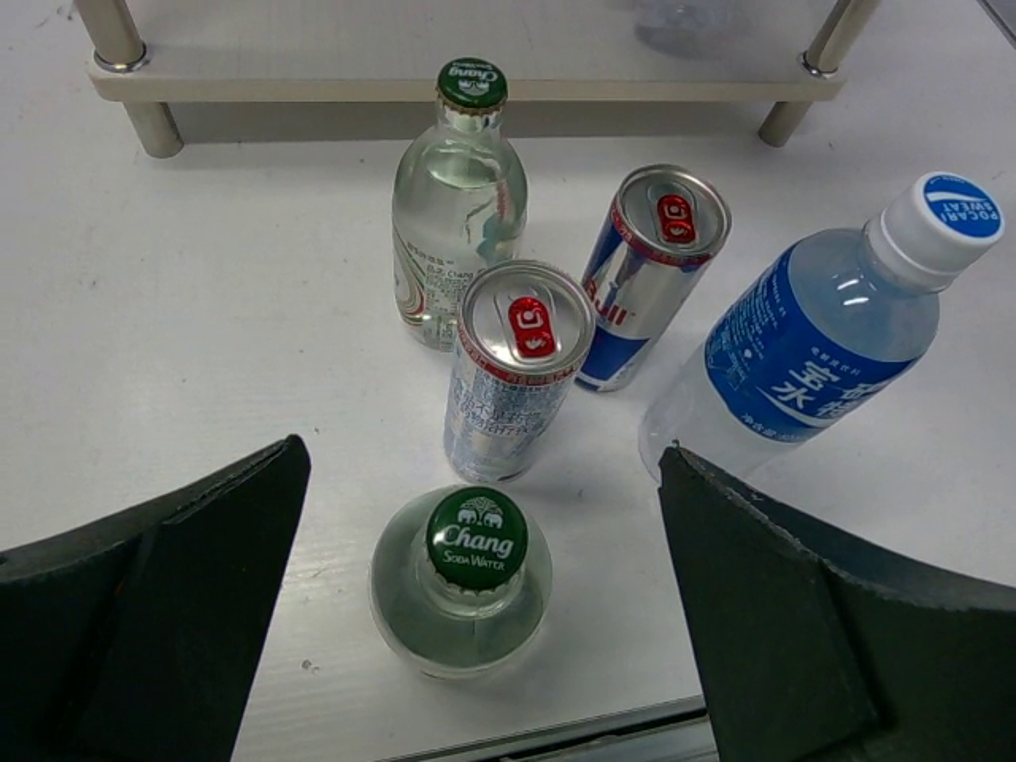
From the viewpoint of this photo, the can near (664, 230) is 0.264 metres away.
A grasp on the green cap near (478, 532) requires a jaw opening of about 0.026 metres.
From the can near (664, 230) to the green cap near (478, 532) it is 0.165 metres.
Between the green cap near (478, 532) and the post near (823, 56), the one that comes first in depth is the green cap.
